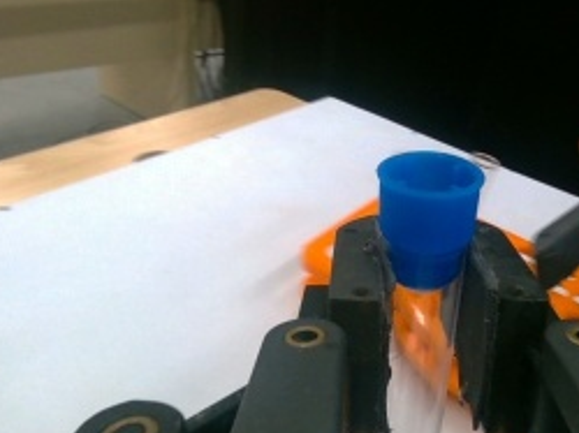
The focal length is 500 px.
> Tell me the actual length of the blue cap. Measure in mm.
Approximately 26 mm.
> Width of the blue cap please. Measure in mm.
Approximately 18 mm.
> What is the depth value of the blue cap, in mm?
Approximately 97 mm.
